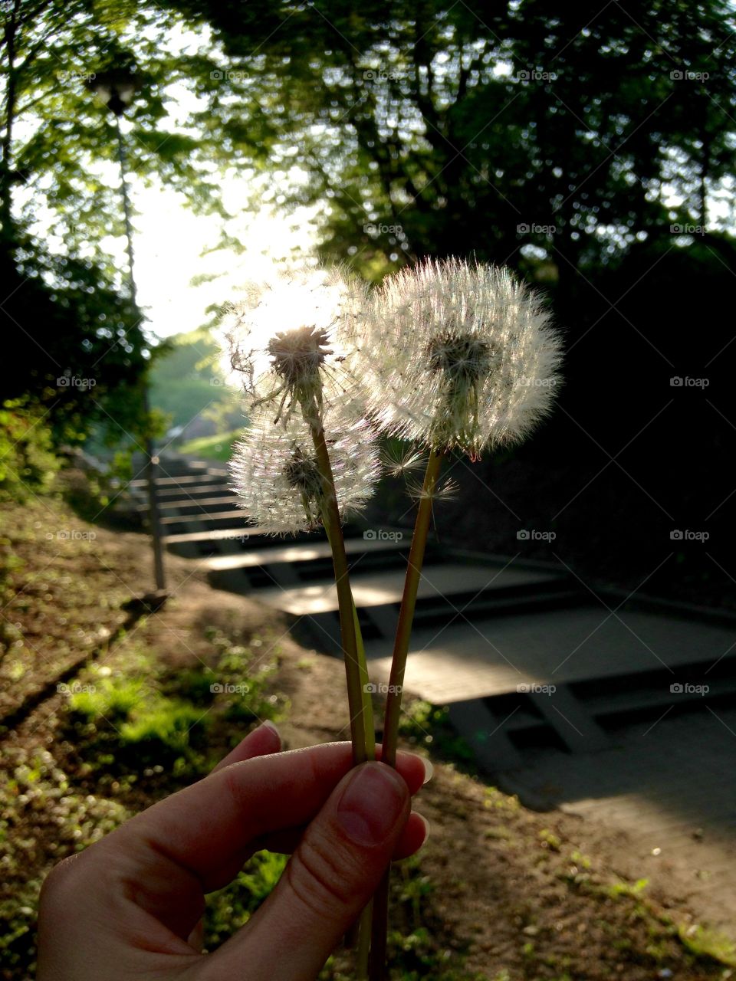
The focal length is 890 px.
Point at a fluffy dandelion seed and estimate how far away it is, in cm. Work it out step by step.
Position in the image: (458, 355)
Opposite edges: (368, 318), (553, 396)
Size in the image = √((553 − 368)² + (396 − 318)²) = 201 px
Physical size ≈ 4.7 cm
Depth = focal length × physical size / size in the image = 890 × 4.7 / 201 = 20.8 cm
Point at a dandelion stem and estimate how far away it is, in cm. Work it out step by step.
Position in the image: (343, 592)
Opposite edges: (317, 419), (364, 760)
Size in the image = √((364 − 317)² + (760 − 419)²) = 344 px
Physical size ≈ 7.6 cm
Depth = focal length × physical size / size in the image = 890 × 7.6 / 344 = 19.7 cm
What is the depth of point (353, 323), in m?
0.21
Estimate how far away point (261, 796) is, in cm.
24.7
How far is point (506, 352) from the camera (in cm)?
20.9
